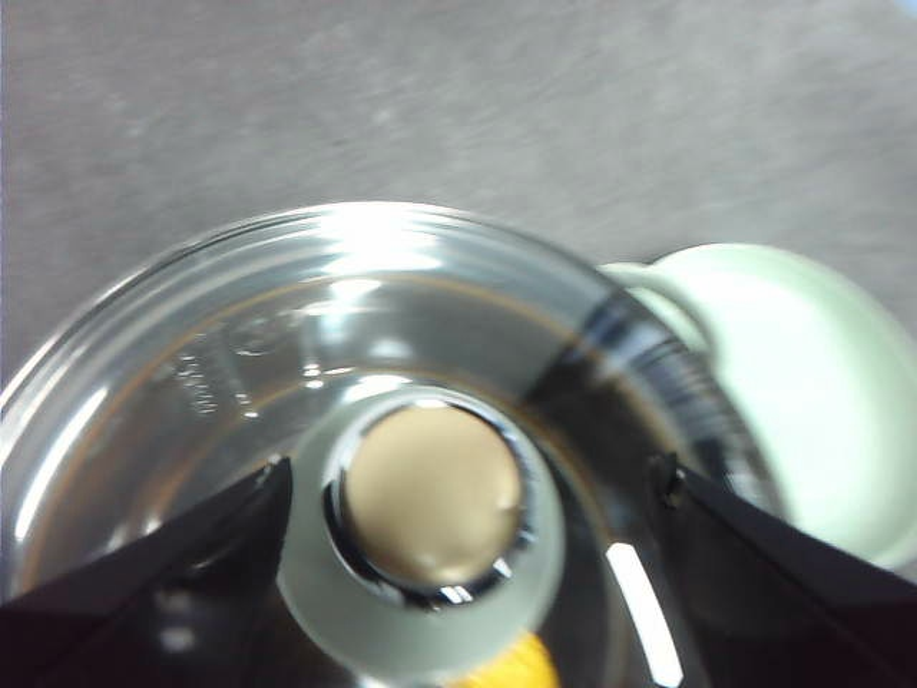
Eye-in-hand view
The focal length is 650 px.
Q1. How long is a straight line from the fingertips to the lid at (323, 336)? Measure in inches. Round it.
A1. 6 inches.

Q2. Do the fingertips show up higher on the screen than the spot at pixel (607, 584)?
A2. Yes.

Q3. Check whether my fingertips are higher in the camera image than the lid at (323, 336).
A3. No.

